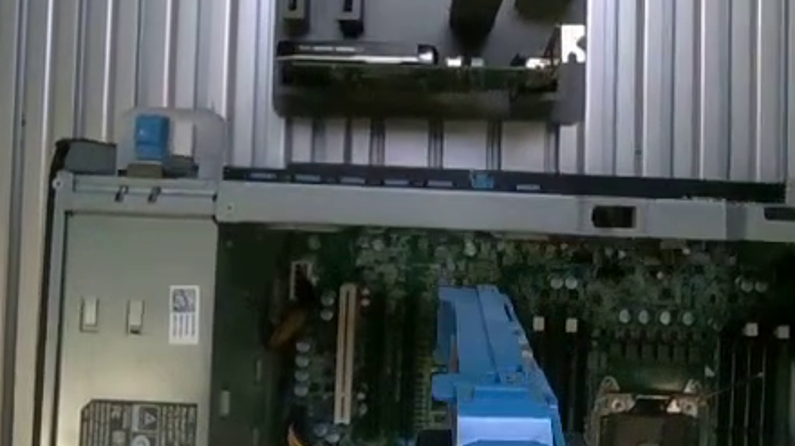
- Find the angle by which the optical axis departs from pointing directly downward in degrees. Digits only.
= 3
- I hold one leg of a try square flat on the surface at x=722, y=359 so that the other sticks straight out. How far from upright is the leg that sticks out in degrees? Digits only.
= 3
